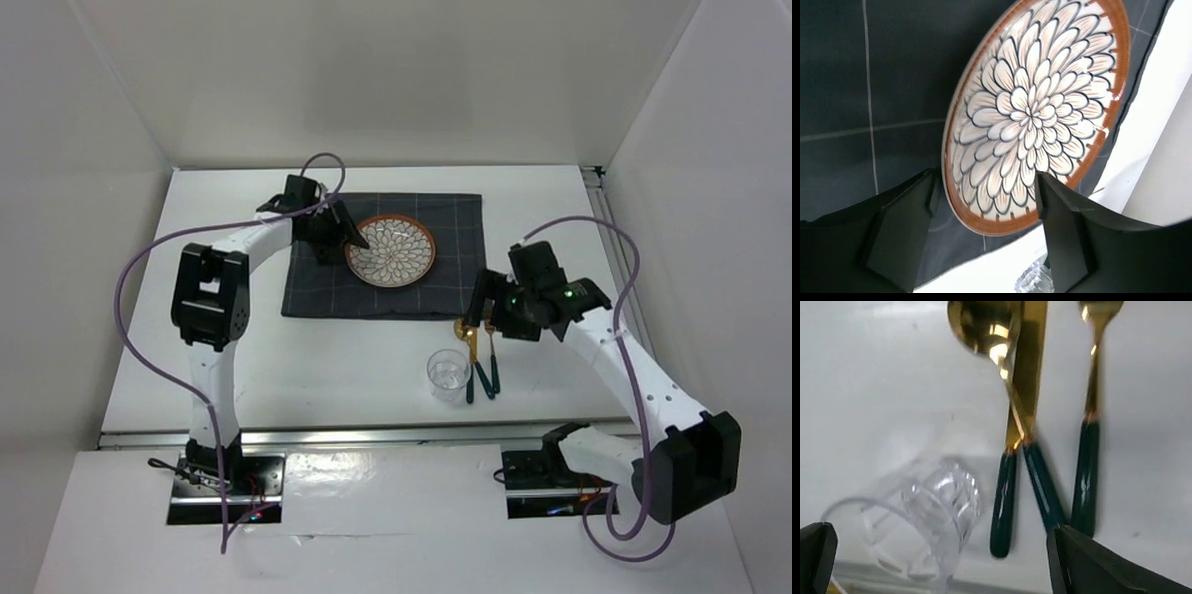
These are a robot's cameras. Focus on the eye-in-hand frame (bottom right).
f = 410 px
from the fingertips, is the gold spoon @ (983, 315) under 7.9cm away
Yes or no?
no
